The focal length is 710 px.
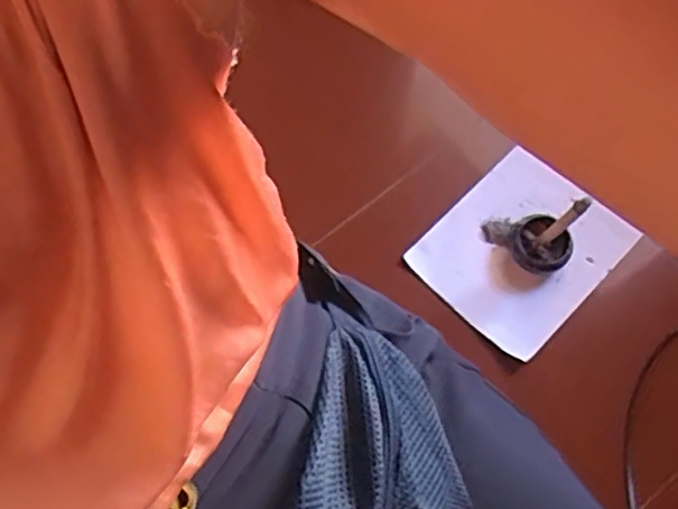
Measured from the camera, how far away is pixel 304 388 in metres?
0.399

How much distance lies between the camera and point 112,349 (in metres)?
0.249

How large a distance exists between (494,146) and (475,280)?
0.264 m

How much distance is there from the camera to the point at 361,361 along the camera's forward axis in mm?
420

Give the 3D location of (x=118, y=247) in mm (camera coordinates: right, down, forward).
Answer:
(-66, -2, 211)

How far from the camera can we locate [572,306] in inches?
43.48

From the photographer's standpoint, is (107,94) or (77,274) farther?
(77,274)

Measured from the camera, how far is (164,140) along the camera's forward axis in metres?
0.201

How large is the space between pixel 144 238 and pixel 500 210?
970 millimetres

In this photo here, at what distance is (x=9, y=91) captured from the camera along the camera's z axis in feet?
0.524

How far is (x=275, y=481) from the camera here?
1.252 ft

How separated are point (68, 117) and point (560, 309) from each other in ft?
3.370

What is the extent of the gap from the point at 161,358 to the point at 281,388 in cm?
13.9

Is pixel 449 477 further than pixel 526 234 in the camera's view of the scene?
No

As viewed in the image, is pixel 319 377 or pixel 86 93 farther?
pixel 319 377

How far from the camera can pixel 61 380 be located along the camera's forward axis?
0.246 metres

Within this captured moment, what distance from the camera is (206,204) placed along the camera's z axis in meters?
0.244

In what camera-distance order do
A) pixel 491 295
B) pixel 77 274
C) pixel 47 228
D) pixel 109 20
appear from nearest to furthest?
pixel 109 20, pixel 47 228, pixel 77 274, pixel 491 295

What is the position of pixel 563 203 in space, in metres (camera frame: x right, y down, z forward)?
(0.353, -0.080, 1.121)

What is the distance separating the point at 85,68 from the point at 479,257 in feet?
3.166

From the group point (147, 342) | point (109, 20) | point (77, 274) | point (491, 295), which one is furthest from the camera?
point (491, 295)

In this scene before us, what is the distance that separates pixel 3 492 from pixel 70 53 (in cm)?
17.5

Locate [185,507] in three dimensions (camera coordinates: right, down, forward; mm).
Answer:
(-76, 125, 350)
